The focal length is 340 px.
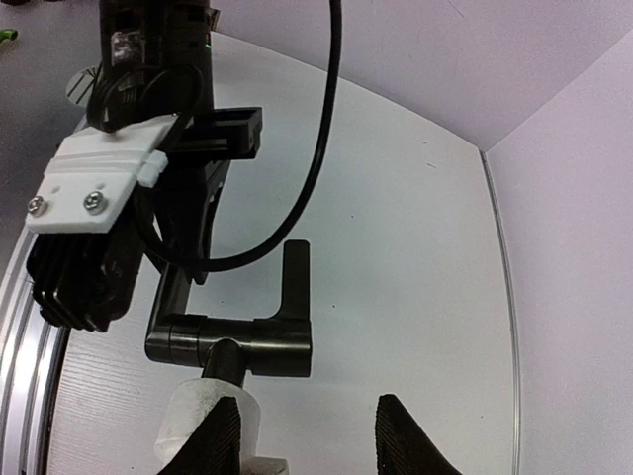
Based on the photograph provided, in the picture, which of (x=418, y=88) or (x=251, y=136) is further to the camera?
(x=418, y=88)

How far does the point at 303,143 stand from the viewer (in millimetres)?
541

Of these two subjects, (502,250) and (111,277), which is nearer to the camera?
(111,277)

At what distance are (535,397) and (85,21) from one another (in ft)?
3.683

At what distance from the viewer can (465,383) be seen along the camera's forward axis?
47.5cm

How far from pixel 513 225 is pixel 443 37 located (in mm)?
439

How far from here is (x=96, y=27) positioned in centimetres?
46.4

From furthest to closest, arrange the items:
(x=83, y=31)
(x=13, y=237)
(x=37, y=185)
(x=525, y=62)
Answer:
1. (x=525, y=62)
2. (x=83, y=31)
3. (x=37, y=185)
4. (x=13, y=237)

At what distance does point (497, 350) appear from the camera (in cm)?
53.4

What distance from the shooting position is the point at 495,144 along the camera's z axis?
2.598 feet

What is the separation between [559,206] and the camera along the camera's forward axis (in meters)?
0.577

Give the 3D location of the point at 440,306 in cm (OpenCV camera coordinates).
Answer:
(21.3, 11.0, 51.9)

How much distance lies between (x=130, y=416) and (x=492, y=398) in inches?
21.52

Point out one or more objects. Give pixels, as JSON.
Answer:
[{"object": "fitting", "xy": [198, 422]}, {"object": "black cable", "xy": [316, 167]}]

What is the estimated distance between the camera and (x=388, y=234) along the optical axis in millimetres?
534

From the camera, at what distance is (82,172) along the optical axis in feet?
0.312

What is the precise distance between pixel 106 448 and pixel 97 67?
21.31 inches

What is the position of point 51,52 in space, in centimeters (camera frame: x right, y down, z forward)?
(-44.0, -31.7, 40.7)
